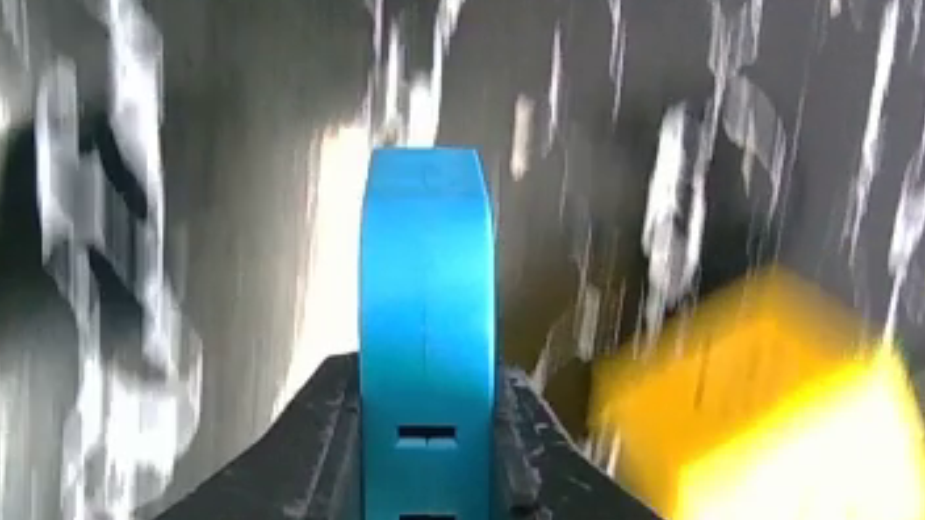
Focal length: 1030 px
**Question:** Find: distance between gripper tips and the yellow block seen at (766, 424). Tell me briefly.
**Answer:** Something like 4.3 in.

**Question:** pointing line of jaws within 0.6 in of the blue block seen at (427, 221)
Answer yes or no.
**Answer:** no

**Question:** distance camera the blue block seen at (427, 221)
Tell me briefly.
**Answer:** About 4.9 in from the camera.

